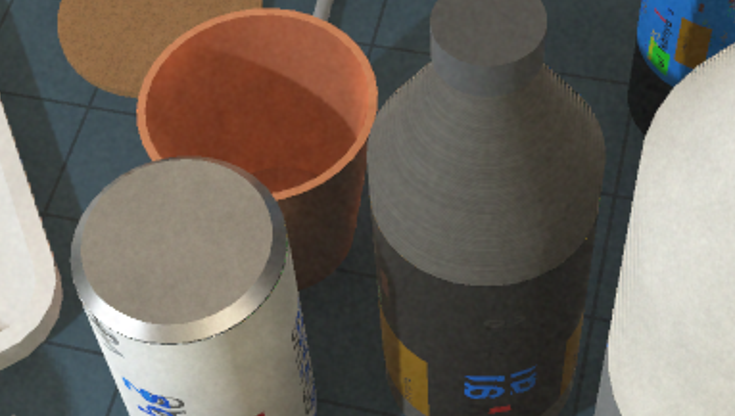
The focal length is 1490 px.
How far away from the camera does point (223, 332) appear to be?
431 mm

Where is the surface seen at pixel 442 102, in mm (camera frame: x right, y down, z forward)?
(20, -28, 405)

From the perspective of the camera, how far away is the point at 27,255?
0.583 meters

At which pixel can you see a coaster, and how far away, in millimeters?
[148, 4], 649 millimeters

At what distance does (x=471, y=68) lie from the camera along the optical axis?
0.383 metres

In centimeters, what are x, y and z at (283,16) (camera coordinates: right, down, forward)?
(-3.1, -6.9, 53.8)

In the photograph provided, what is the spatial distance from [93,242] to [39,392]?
0.430ft

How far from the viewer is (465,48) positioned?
38.5 cm

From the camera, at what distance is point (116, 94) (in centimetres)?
62.8

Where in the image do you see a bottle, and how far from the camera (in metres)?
(484,223), 0.416 metres

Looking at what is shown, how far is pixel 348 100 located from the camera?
547 mm

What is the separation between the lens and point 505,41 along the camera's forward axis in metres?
0.385

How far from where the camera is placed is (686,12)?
0.531 metres
